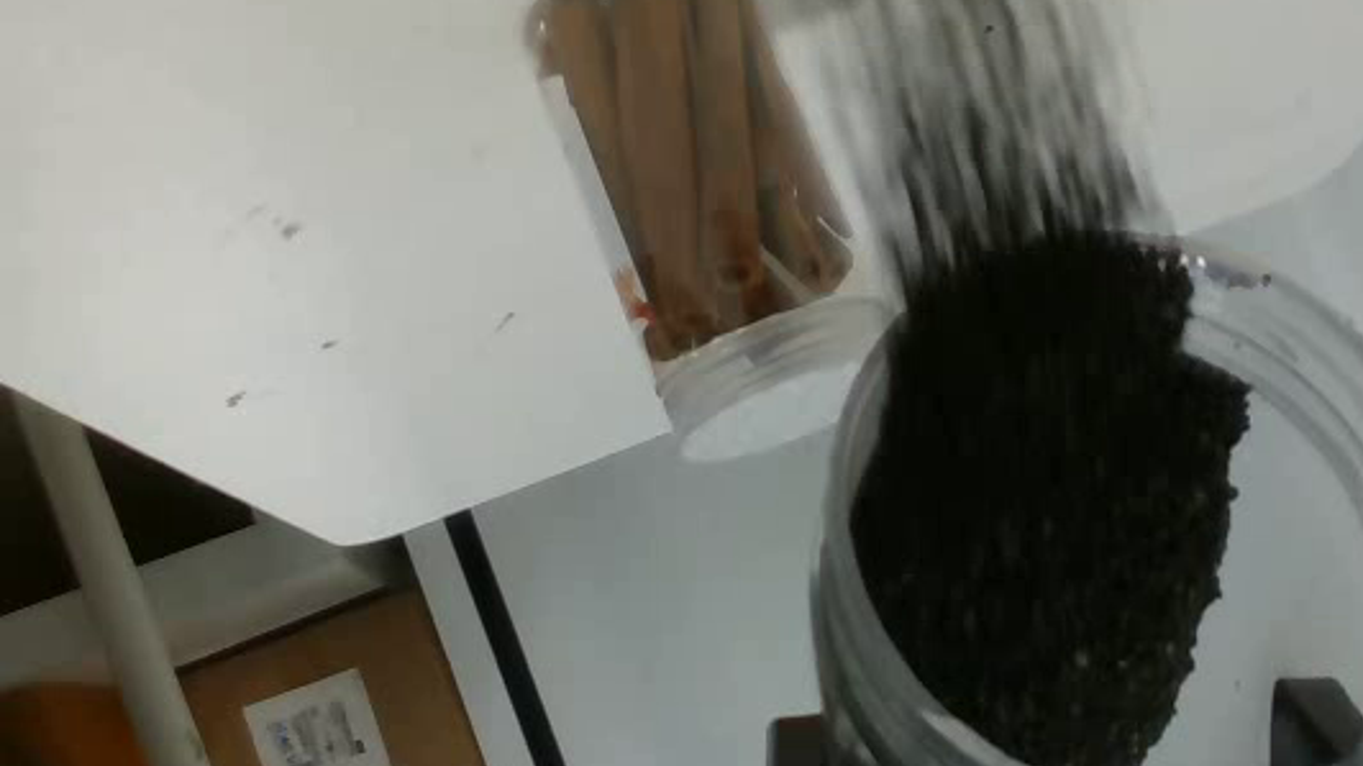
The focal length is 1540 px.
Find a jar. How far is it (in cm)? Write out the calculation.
Pixel: (744, 277)
Endpoints: (597, 234), (821, 151)
Apparent size = sqrt((821 - 597)^2 + (234 - 151)^2) = 239 px
Actual size: about 6.1 cm
Depth = focal length * actual size / apparent size = 1540 * 6.1 / 239 = 39.3 cm
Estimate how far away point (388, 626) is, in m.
1.342
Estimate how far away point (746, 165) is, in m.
0.383
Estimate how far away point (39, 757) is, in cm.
117.3
